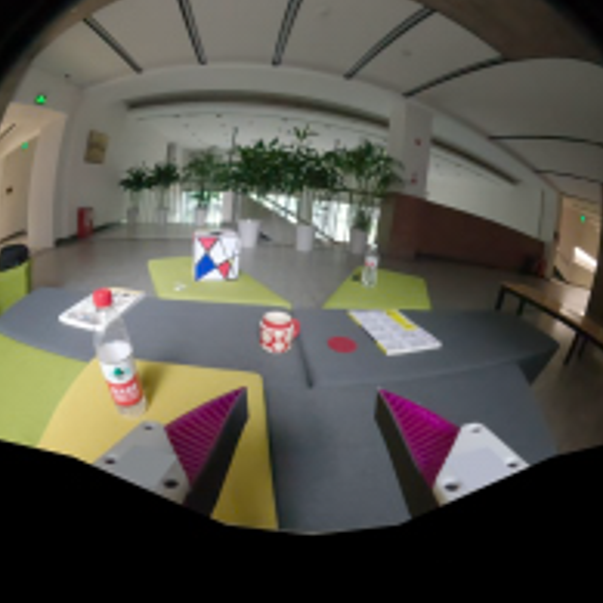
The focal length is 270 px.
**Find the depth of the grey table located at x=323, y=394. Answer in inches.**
23 inches

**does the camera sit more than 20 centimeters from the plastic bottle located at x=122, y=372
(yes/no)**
Yes

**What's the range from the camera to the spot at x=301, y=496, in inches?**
13 inches

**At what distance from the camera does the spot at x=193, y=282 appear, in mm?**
1167 millimeters

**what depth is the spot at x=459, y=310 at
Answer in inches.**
48 inches

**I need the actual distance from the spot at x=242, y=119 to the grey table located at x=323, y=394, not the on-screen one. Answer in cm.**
758 centimeters

